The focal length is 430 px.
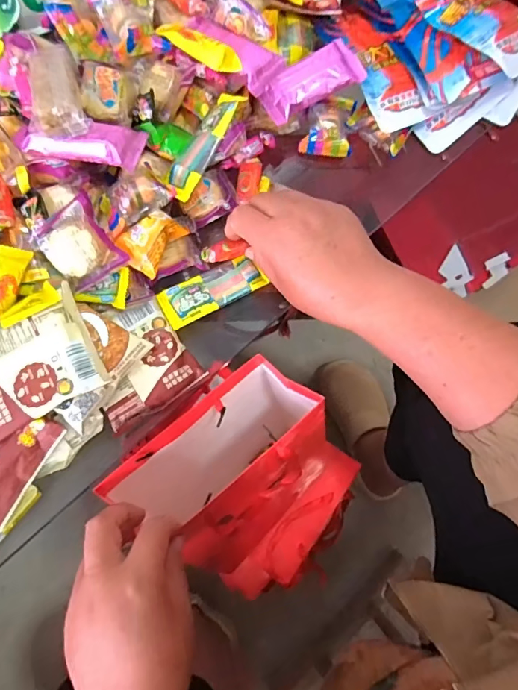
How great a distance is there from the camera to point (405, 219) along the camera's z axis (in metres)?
0.818

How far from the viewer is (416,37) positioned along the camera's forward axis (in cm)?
39.9

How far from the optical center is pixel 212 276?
38.6 cm

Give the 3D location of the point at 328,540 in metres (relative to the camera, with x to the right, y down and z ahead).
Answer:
(0.102, 0.286, 0.628)

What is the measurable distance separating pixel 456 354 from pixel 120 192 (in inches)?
11.17

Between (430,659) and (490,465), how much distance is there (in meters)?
0.217

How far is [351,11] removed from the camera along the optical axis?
0.434 metres

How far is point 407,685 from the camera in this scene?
1.262 feet

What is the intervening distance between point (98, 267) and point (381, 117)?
287 millimetres

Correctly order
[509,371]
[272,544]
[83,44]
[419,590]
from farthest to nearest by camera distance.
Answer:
[272,544], [419,590], [83,44], [509,371]

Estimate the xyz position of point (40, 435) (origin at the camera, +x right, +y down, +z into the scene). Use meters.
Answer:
(-0.169, 0.070, 0.329)

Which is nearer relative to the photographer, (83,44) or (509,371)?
(509,371)

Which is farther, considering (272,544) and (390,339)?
(272,544)

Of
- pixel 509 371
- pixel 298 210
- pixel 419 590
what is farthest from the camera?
pixel 419 590

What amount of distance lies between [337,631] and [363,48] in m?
0.858

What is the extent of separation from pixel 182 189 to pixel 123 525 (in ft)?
0.884

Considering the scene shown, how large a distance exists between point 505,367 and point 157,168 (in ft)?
1.025

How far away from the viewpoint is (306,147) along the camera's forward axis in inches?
16.29

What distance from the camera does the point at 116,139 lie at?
1.093 feet

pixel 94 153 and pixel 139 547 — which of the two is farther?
pixel 94 153

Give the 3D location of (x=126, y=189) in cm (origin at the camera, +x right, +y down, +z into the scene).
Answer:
(-10.7, -12.6, 34.3)

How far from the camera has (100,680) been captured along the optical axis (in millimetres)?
264

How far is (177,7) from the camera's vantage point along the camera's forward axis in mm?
374
